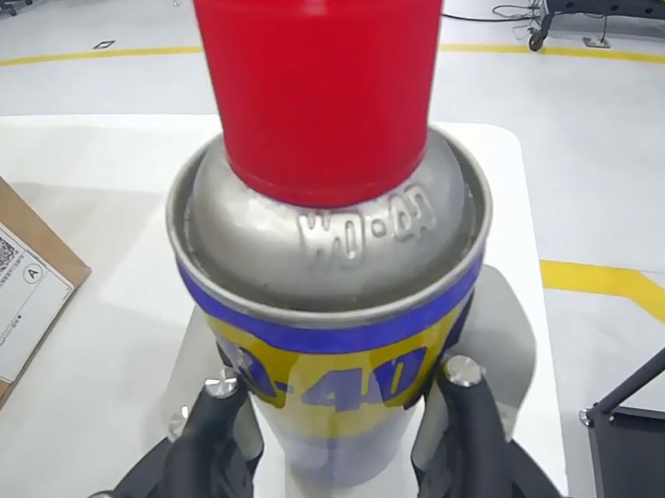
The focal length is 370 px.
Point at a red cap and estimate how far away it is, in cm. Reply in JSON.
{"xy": [317, 36], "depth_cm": 4.3}
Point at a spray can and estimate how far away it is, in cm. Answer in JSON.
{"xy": [327, 229], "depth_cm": 6.0}
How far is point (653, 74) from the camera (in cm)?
155.4
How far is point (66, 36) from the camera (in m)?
2.44
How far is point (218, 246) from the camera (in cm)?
6.5
